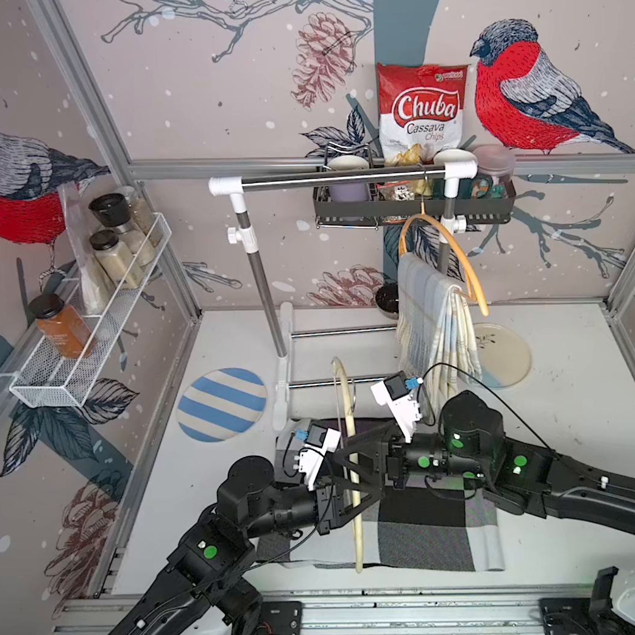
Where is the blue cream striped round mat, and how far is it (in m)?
(218, 404), 1.036 m
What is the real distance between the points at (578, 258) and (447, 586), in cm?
88.6
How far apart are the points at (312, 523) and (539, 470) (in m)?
0.31
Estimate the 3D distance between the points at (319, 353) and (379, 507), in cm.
43.1
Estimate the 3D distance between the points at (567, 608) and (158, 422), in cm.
95.0
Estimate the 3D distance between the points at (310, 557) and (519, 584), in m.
0.38
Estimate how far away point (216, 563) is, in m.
0.54
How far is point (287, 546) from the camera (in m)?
0.82
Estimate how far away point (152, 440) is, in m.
1.04
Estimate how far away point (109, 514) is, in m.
0.90
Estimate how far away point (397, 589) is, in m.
0.80
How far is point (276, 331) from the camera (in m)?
0.99
